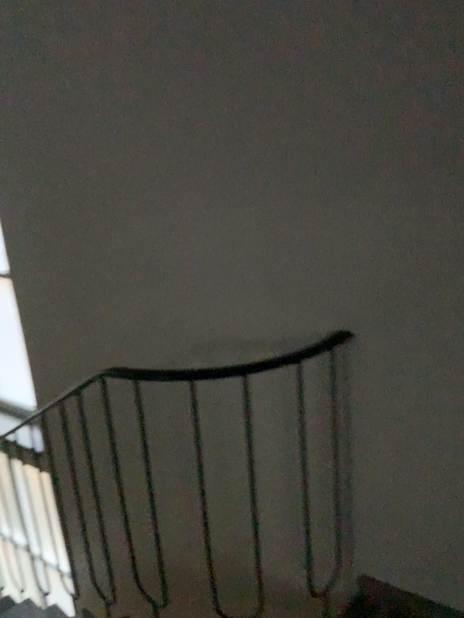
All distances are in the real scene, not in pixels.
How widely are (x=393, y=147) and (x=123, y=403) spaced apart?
1504 millimetres

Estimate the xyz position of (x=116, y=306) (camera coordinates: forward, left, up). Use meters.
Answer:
(2.09, 0.46, -0.02)

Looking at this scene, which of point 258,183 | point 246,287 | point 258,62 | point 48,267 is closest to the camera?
point 258,62

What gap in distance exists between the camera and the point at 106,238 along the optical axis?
2.02 m

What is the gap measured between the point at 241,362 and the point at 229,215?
50 cm

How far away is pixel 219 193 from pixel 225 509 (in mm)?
1213

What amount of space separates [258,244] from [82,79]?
2.98 ft

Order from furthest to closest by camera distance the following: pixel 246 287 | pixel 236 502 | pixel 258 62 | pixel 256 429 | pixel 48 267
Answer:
1. pixel 48 267
2. pixel 236 502
3. pixel 256 429
4. pixel 246 287
5. pixel 258 62

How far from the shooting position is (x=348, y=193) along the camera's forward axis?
140 cm

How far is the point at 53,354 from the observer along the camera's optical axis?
2.42 metres

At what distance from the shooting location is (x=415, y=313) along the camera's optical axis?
138 cm

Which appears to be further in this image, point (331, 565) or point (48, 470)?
point (48, 470)

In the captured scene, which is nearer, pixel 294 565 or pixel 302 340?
pixel 302 340

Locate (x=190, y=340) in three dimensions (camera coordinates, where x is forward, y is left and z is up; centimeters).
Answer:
(190, 15, -14)

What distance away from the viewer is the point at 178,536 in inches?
87.3

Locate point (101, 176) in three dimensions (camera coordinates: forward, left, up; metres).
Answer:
(1.94, 0.48, 0.47)

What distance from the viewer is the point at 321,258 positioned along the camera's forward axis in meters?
1.50

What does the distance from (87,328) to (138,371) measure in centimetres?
34

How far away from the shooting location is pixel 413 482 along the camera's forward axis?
152 cm

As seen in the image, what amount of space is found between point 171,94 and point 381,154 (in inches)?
28.4

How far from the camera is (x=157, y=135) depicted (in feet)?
5.68

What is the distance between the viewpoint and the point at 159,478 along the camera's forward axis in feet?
7.03
